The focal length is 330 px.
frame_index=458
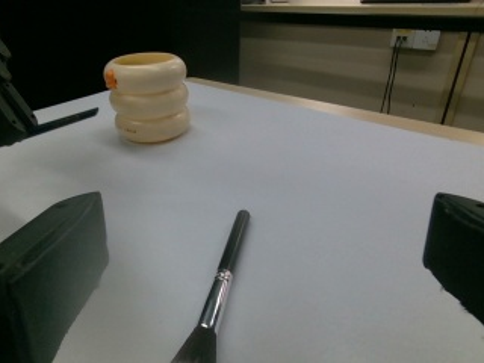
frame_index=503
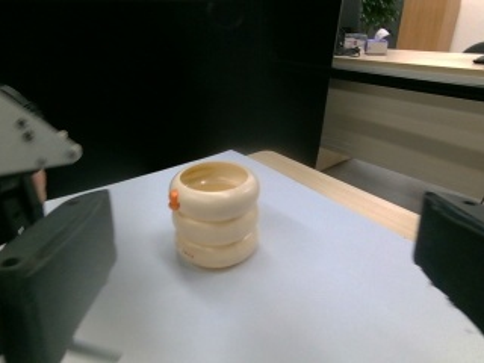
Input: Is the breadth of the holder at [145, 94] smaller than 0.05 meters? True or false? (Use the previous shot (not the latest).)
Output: false
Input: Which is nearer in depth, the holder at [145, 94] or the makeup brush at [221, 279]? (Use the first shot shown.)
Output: Between the holder at [145, 94] and the makeup brush at [221, 279], the lens is nearest to the makeup brush.
